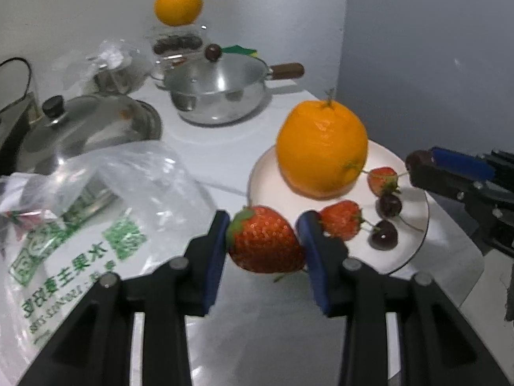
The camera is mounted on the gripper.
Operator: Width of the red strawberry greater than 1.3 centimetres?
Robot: yes
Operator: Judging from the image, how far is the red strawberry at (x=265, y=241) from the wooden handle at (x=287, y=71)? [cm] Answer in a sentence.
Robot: The distance is about 34 centimetres.
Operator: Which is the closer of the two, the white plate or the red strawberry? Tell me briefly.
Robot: The red strawberry, I think.
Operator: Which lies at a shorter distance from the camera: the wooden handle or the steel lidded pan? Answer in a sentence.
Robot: The steel lidded pan is in front.
